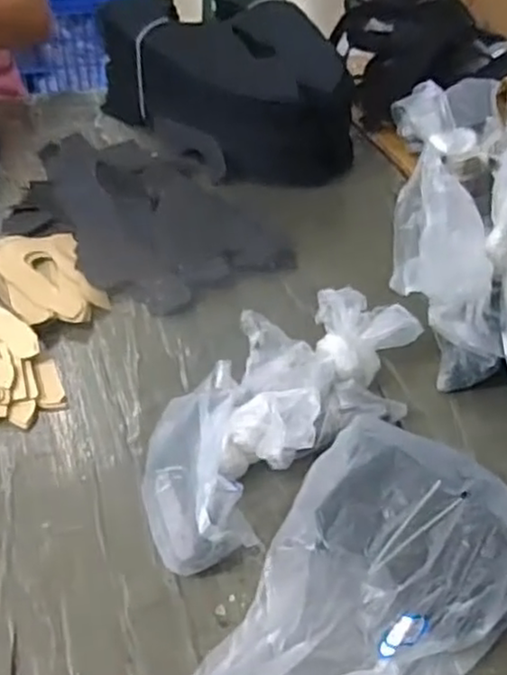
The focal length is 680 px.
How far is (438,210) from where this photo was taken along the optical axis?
1.623 feet

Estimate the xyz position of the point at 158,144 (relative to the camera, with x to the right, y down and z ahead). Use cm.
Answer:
(-12.1, -24.1, 93.1)

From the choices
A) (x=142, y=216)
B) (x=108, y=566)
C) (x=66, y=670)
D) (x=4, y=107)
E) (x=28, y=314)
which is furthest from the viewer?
(x=4, y=107)

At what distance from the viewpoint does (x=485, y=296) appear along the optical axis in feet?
1.948

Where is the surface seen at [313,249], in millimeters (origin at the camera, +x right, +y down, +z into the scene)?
(68, -95, 786)

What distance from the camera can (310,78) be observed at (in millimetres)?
799

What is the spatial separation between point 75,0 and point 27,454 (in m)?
1.911

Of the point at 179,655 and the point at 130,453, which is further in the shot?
the point at 130,453

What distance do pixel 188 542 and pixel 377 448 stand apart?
155 mm

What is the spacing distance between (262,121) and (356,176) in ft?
0.538

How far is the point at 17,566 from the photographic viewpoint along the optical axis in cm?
50.5

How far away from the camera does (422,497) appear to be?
1.528 ft

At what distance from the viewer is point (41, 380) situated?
2.084 feet

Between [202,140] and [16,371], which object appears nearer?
[16,371]

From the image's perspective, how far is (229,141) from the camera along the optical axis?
33.93 inches

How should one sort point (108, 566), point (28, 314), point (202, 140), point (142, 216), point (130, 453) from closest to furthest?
1. point (108, 566)
2. point (130, 453)
3. point (28, 314)
4. point (142, 216)
5. point (202, 140)

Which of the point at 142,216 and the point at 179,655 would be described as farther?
the point at 142,216

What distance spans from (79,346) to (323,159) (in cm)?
36.9

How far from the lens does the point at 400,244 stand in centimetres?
57.3

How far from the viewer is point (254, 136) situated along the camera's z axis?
0.847m

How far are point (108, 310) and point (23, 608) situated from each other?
0.325 m

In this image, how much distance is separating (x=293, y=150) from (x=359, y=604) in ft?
1.833

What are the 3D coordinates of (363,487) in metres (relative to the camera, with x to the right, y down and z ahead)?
(0.078, 0.108, 0.474)
